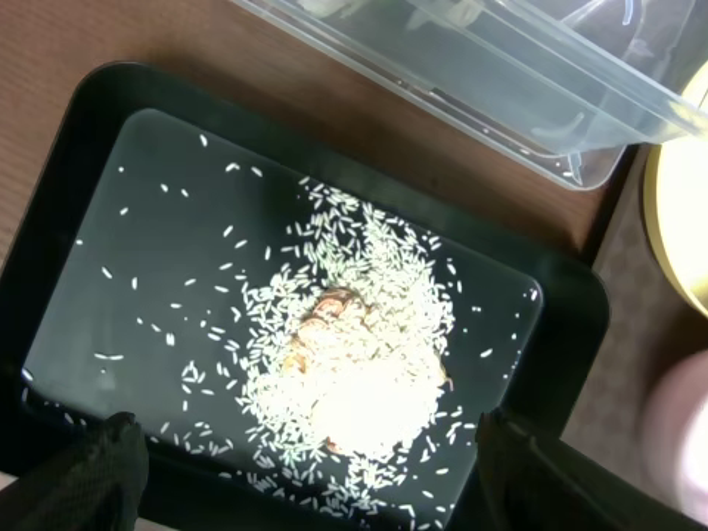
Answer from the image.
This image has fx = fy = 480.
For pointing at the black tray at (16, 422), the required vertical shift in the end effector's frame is down.
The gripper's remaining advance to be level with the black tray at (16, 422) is 10.8 cm.
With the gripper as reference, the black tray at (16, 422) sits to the left.
